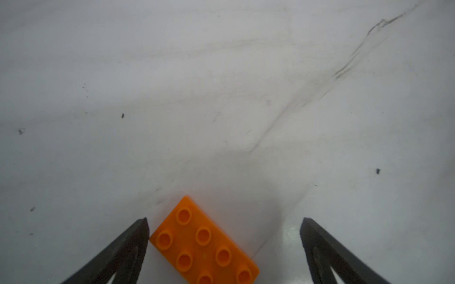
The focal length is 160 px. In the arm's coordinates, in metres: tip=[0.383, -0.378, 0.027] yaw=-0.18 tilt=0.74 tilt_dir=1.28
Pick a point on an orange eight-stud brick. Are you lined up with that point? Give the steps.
Orange eight-stud brick: at (193, 244)
Where the gripper would land if lowered straight down: (223, 222)
Offset right in the picture ≈ -0.019 m
Offset up in the picture ≈ -0.008 m
Picture right, in the arm's axes = (cos(yaw), sin(yaw)) = (cos(-0.18), sin(-0.18)) = (0.984, -0.179)
Picture up, in the arm's axes = (-sin(yaw), cos(yaw)) = (0.179, 0.984)
Move = offset right × picture right + offset up × picture up = -0.019 × (0.984, -0.179) + (-0.008) × (0.179, 0.984) = (-0.020, -0.004) m
Goal = tip + move = (0.383, -0.378) + (-0.020, -0.004) = (0.363, -0.382) m
Distance to move = √((-0.020)² + (-0.004)²) = 0.02040 m
Lined up (within 0.02 m)? 0.02040 ≥ 0.02, so no
